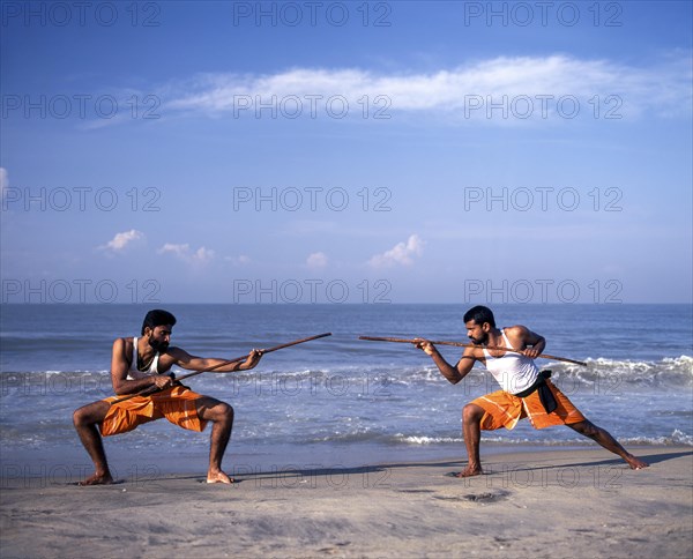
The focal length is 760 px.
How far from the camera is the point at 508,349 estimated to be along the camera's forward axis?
225 inches

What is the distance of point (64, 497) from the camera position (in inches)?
190

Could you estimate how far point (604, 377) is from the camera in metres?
14.3

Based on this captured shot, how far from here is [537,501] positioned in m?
4.71

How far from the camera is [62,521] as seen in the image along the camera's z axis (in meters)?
4.13

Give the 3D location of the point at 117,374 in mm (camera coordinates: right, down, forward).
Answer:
(-1634, 679, 5387)

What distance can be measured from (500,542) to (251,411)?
628 centimetres

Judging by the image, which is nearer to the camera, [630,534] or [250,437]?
[630,534]

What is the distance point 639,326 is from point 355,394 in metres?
31.6

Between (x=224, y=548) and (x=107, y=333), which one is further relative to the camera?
(x=107, y=333)

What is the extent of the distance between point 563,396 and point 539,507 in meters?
1.54

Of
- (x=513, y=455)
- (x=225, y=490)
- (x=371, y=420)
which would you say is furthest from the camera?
(x=371, y=420)

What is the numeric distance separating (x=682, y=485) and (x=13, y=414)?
7.58m

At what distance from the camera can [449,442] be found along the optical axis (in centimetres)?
796

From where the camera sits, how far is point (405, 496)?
16.1 ft

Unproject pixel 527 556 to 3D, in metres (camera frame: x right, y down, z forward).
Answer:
(0.88, 1.34, 3.67)

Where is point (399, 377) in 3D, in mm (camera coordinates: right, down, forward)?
(984, 1828, 14156)

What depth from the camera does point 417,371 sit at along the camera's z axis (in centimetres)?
1473

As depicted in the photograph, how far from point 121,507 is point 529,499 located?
251 cm

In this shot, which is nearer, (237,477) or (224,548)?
(224,548)

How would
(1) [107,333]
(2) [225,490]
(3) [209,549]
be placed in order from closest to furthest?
(3) [209,549] < (2) [225,490] < (1) [107,333]

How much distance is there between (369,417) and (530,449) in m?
2.30

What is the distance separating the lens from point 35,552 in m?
3.64
